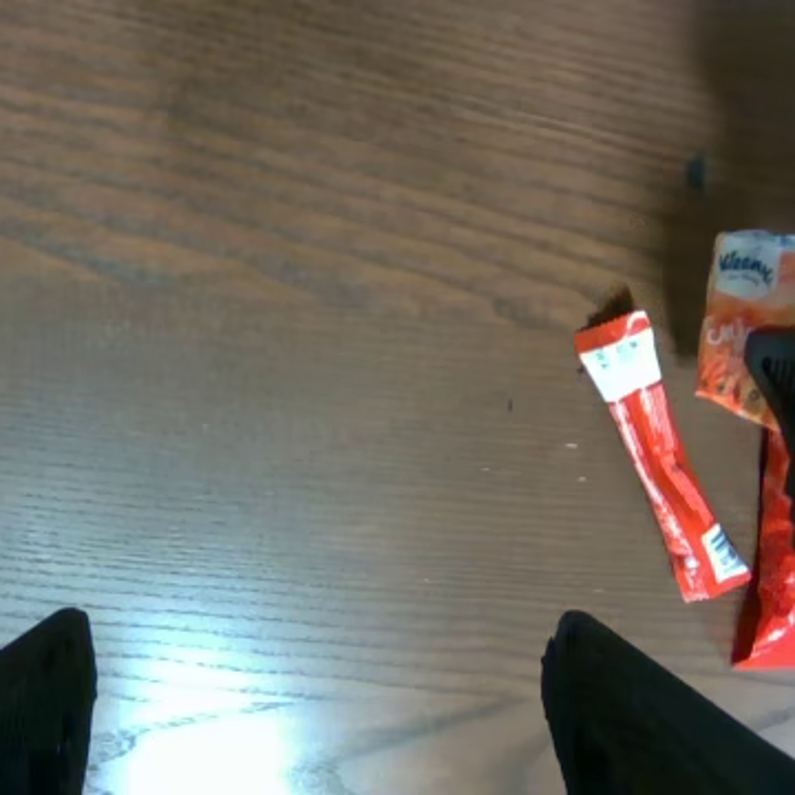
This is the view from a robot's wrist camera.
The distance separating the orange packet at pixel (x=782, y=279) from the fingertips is 10.6 inches.
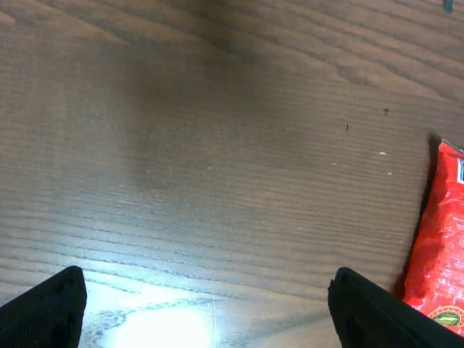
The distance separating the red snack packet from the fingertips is 9.8 inches.
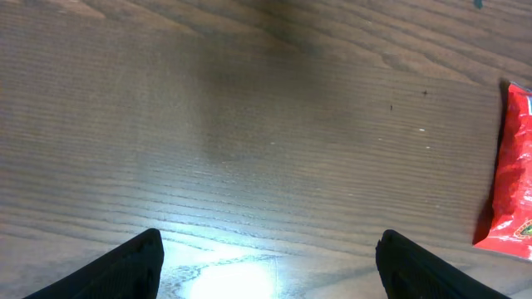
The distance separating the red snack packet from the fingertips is 11.8 inches.
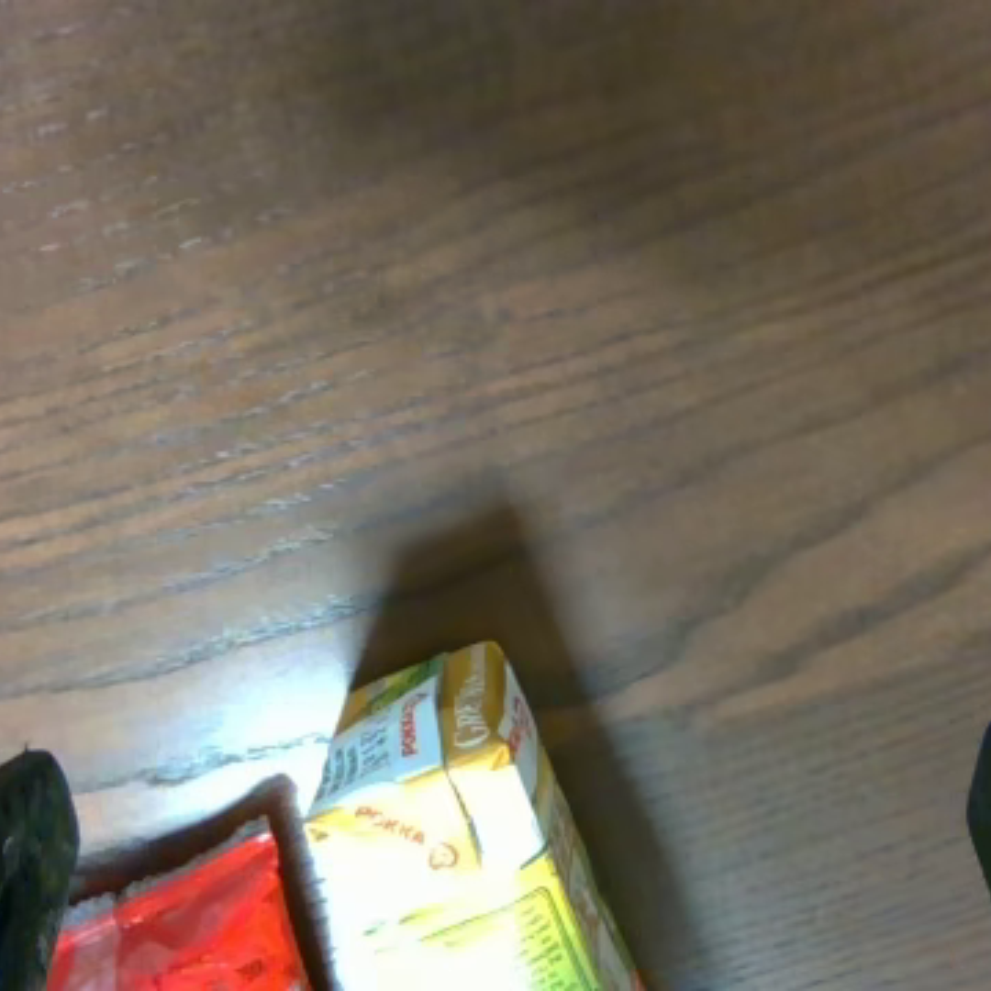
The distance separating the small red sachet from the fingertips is 5.1 inches.
